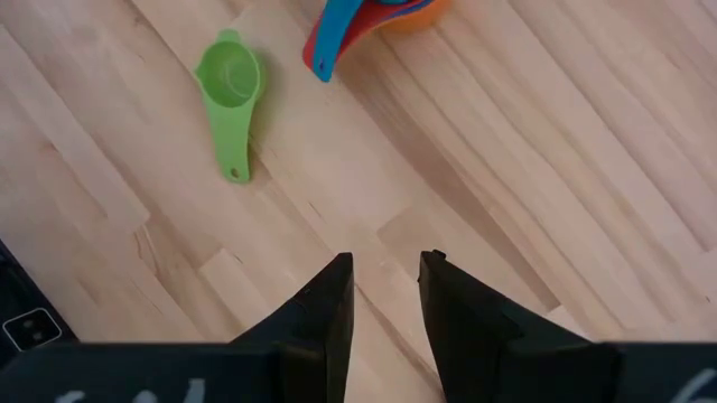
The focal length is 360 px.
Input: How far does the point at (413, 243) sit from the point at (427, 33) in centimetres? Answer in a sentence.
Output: It comes to 18.6 cm.
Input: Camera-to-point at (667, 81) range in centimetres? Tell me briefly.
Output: Roughly 27.9 cm from the viewpoint.
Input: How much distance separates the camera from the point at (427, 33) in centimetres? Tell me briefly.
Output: Close to 31.0 cm.
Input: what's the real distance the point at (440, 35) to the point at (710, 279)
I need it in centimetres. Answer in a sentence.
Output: The distance is about 29.8 cm.
